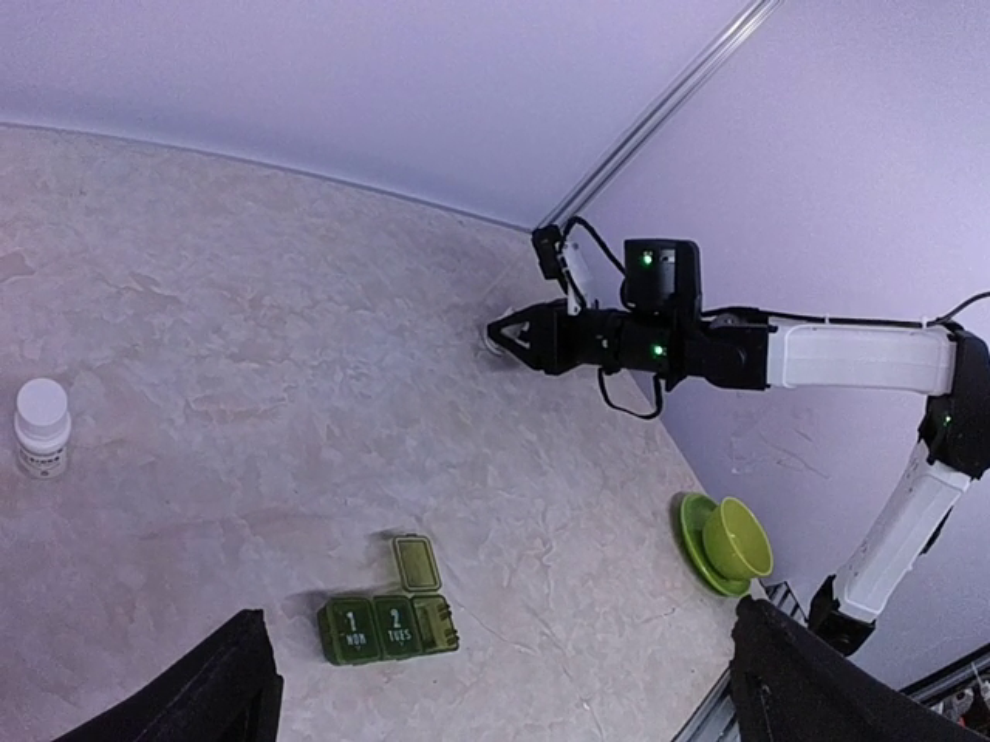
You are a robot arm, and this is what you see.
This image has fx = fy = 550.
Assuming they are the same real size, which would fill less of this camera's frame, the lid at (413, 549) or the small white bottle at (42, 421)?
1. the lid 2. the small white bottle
1. the lid
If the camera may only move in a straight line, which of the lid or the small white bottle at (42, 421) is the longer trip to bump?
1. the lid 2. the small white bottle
1. the lid
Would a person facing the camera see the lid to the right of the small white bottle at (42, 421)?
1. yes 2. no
2. no
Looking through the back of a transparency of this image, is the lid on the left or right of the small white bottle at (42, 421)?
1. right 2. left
2. left
